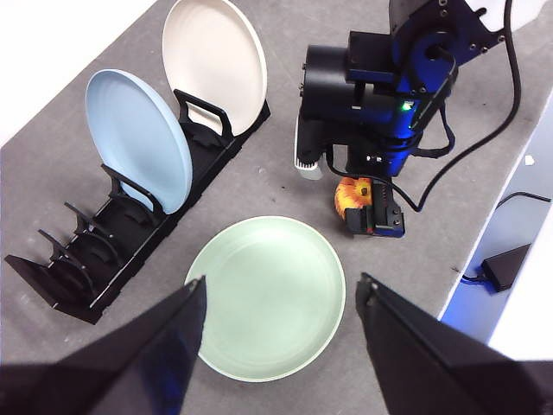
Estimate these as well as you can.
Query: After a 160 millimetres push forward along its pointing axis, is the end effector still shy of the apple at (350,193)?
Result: Yes.
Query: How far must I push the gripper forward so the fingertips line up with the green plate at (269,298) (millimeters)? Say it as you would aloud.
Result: Three hundred millimetres.
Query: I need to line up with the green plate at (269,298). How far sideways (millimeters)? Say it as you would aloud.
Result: Left seventeen millimetres.
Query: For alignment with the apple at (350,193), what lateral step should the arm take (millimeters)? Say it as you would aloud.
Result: Right eighty-one millimetres.
